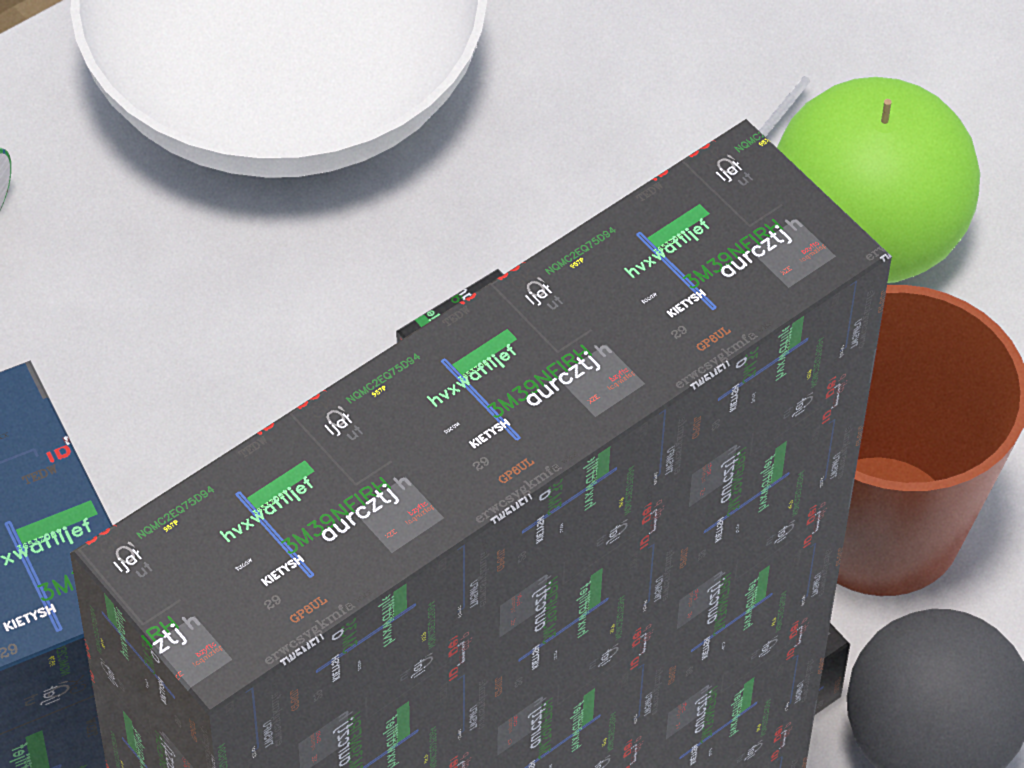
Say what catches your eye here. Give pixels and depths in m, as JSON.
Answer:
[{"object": "cup", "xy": [928, 434], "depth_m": 1.168}]

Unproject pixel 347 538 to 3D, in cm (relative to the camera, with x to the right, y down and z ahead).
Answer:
(-3.7, 3.5, 80.9)

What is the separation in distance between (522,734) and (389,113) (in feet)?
1.300

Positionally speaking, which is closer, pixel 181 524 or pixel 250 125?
pixel 181 524

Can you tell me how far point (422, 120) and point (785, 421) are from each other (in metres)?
0.364

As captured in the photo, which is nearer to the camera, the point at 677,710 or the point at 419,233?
the point at 677,710

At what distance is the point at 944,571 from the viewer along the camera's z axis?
1.161 metres

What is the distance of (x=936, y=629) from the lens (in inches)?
42.86

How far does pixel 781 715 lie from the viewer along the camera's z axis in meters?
1.024

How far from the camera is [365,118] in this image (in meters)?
1.260

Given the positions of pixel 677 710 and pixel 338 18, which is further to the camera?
pixel 338 18

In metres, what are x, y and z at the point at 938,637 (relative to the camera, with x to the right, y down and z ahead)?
(0.129, 0.076, 1.086)

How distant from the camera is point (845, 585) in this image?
1.159 meters

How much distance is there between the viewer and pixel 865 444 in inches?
46.39

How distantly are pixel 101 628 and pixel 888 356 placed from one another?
396mm

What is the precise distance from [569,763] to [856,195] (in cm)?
30.3

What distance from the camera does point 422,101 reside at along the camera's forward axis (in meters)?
1.248

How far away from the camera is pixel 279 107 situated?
1.263m
